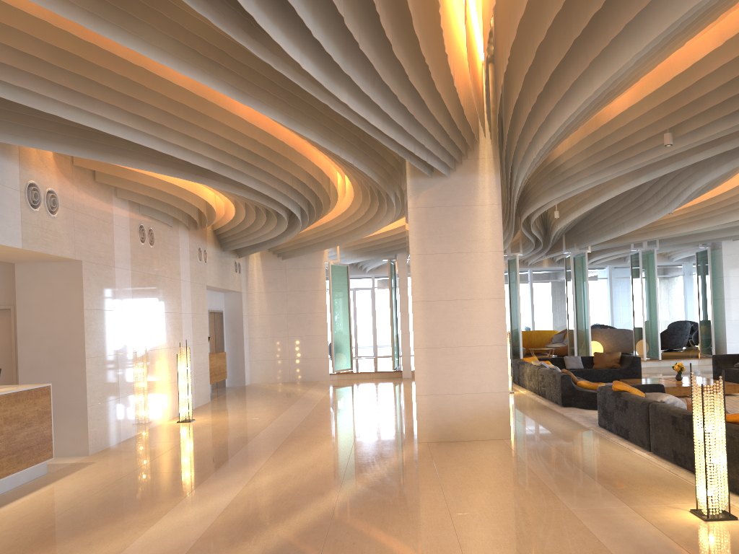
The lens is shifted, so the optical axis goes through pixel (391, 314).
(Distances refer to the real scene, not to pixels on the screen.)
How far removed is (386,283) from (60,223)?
1821 centimetres

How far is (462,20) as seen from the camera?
723cm

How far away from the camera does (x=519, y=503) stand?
219 inches

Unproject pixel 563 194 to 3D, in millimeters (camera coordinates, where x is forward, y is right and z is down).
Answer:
(10453, 2815, -1953)

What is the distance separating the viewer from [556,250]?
20.3m

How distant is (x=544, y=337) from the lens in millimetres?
22721

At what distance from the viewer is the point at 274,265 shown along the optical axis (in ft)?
60.3

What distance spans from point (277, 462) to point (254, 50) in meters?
4.86

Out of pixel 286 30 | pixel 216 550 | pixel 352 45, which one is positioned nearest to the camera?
pixel 286 30

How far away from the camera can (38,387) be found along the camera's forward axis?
7345mm

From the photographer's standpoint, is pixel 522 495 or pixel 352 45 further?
pixel 522 495

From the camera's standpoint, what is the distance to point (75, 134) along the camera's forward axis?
662 cm

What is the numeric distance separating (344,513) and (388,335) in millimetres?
20301

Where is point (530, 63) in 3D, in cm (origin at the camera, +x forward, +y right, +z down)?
(542, 117, -212)

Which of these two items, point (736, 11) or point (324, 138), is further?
point (324, 138)

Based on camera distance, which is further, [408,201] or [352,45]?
[408,201]

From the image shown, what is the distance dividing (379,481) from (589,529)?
2.34m

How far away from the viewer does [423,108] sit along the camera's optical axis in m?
6.74

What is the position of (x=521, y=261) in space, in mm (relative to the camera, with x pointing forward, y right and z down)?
(23995, 4864, -1967)

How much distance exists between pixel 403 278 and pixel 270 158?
33.1ft

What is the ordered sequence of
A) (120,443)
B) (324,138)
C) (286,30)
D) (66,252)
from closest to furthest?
(286,30) < (324,138) < (66,252) < (120,443)

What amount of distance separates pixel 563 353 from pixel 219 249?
11.7 m

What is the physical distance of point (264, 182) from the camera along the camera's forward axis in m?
8.68
